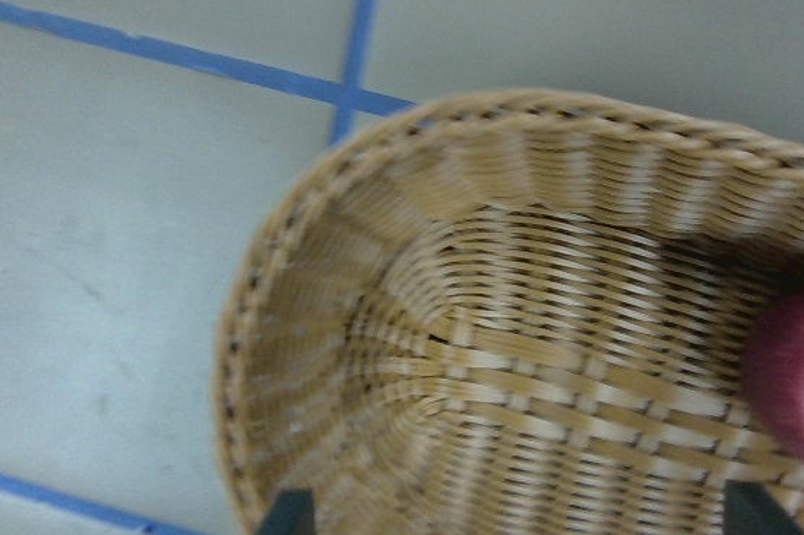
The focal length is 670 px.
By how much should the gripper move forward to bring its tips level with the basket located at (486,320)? Roughly 0.147 meters.
